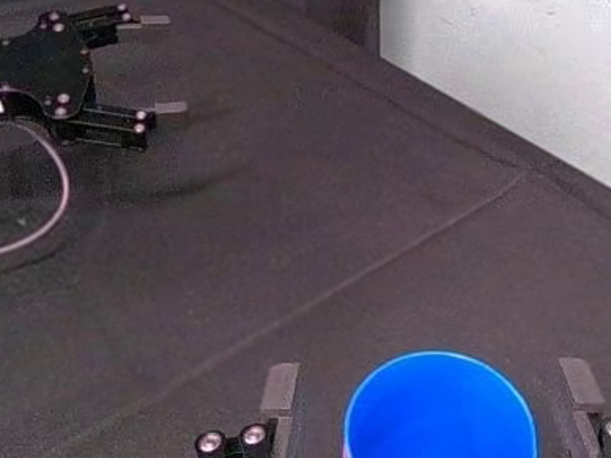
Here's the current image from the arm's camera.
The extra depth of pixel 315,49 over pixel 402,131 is 125 mm.
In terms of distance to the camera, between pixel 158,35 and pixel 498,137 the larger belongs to pixel 158,35.
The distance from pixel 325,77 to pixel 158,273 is 277 mm.
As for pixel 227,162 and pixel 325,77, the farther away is pixel 325,77.
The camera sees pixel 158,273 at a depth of 402 mm.
